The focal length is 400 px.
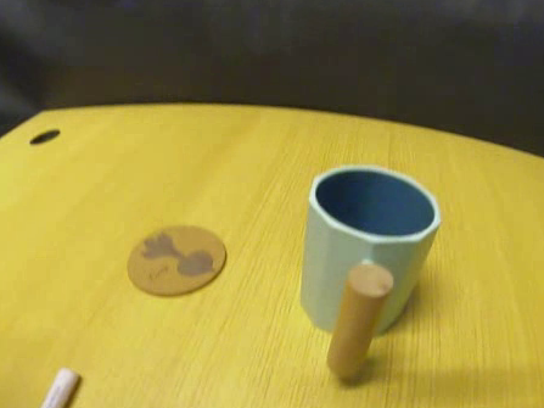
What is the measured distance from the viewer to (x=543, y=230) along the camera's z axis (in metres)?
0.37

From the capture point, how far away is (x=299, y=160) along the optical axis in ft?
1.50

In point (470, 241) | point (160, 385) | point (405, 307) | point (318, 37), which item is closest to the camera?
point (160, 385)

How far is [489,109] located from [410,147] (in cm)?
18.9

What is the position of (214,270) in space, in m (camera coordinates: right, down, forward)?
(-0.044, 0.058, 0.293)

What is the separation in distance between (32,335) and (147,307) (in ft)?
0.32

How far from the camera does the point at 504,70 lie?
1.652 feet

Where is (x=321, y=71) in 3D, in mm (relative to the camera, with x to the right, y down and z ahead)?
(76, -239, 576)

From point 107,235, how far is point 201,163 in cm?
15.3

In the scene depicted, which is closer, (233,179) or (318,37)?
(233,179)

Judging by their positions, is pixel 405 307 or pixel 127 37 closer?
pixel 405 307

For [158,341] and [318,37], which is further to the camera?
[318,37]

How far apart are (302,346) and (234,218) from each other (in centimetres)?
15.8

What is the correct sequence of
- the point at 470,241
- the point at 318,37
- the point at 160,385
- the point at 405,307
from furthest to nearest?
the point at 318,37 > the point at 470,241 > the point at 405,307 > the point at 160,385

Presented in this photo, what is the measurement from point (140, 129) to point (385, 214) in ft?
1.36

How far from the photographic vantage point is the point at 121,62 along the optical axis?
23.48 inches

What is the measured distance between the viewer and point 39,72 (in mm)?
609

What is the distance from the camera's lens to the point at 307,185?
40.5 centimetres

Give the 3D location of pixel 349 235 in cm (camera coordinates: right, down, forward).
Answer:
(3.9, 1.7, 19.2)

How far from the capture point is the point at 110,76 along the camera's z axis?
2.022ft

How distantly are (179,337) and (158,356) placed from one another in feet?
0.07

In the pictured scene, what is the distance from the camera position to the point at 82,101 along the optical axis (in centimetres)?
65.6

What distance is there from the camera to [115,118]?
59.8 cm
